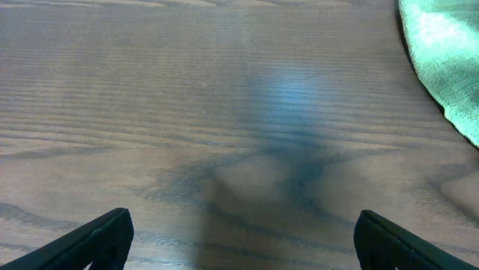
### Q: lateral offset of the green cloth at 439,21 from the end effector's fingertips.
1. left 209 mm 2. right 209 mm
2. right 209 mm

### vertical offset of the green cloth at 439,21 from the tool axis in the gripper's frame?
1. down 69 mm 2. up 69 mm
2. up 69 mm

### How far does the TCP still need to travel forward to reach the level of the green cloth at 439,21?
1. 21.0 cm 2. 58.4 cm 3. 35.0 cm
1. 21.0 cm

